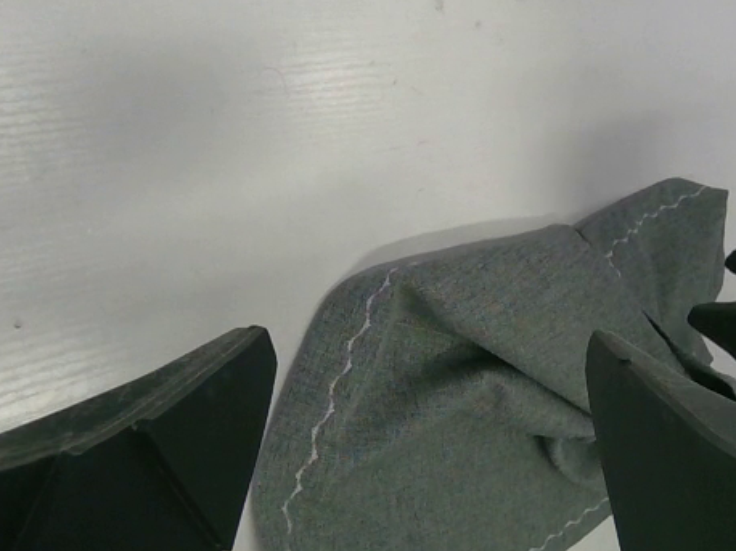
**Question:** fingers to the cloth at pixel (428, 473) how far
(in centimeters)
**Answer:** About 24.4 centimeters.

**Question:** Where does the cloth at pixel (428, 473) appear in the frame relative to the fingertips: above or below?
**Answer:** Below.

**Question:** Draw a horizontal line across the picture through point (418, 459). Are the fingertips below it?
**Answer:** No.

